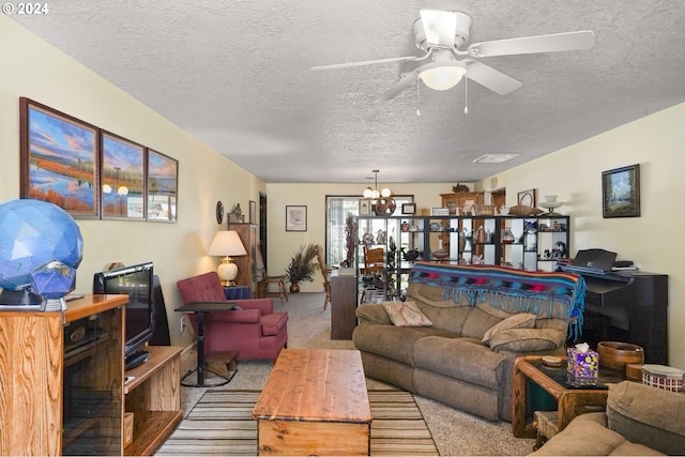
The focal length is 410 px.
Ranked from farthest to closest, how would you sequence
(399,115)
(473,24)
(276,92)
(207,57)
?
(399,115) > (276,92) > (207,57) > (473,24)

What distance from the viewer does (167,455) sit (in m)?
2.34

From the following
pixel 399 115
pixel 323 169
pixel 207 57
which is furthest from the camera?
pixel 323 169

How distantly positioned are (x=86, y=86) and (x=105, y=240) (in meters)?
1.00

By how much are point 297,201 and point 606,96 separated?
20.5 feet

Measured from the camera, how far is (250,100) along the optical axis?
124 inches

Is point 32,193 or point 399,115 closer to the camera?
point 32,193

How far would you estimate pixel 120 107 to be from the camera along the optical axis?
9.79ft

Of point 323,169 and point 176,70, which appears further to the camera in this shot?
point 323,169

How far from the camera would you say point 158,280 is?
356 cm

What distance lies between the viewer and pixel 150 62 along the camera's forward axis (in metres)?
2.47

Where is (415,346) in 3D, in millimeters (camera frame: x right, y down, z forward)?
(572, 918, 3229)

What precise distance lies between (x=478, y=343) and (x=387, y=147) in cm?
261

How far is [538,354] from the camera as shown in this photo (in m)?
2.81

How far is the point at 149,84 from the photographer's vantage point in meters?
2.83

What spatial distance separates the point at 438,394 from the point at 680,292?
6.99 ft

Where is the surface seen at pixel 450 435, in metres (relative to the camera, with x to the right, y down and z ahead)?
(0.68, 1.30, 2.61)

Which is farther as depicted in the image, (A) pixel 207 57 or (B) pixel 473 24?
(A) pixel 207 57

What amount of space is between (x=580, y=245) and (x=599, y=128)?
1.35m

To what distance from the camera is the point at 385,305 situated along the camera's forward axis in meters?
3.81

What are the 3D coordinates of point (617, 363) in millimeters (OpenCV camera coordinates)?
(1633, 802, 2463)

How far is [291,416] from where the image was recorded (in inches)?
77.8

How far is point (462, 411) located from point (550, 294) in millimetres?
1109
